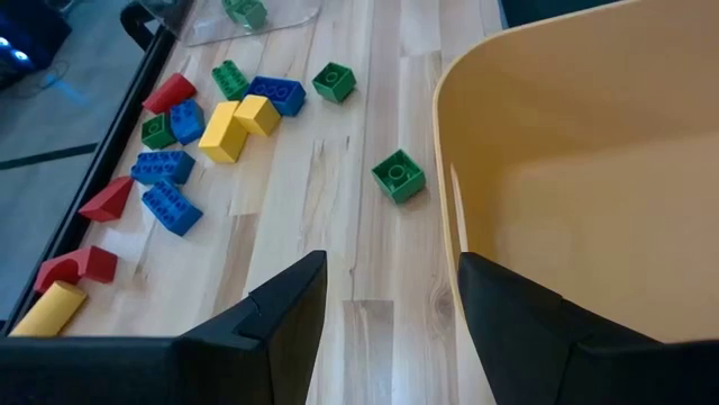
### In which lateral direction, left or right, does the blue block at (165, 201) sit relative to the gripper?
left

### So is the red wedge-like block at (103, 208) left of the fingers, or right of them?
left

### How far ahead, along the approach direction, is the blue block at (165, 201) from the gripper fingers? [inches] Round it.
10 in

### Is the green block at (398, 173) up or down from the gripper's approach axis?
down

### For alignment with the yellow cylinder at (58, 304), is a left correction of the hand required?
yes

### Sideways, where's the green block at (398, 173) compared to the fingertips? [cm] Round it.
2 cm right

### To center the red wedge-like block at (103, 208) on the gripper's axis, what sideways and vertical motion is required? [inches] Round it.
11 in left, 3 in down

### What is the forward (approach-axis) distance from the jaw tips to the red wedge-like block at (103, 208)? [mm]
263 mm

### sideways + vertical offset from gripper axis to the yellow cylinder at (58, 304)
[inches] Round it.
12 in left, 6 in down

